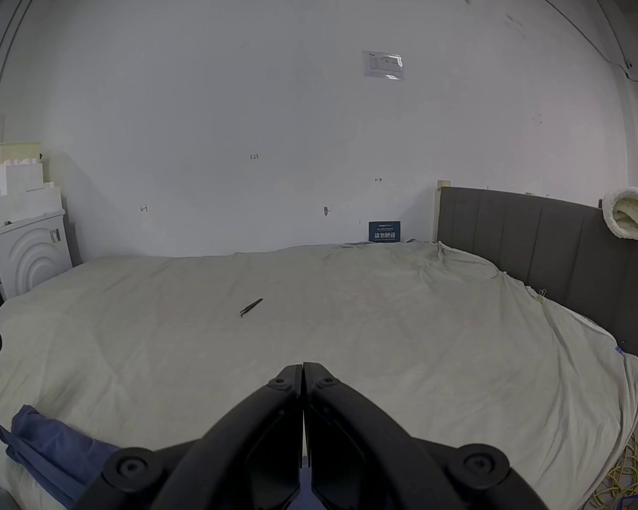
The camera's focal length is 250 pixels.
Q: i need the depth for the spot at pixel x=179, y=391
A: approximately 32.4 cm
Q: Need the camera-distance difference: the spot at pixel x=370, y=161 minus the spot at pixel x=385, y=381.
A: approximately 79.1 cm
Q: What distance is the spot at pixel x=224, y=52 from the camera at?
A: approximately 91.3 cm
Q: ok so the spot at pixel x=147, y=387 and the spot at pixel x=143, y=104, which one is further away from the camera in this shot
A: the spot at pixel x=143, y=104
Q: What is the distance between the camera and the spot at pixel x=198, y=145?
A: approximately 104.4 cm
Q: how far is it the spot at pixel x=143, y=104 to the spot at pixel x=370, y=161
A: approximately 126.3 cm
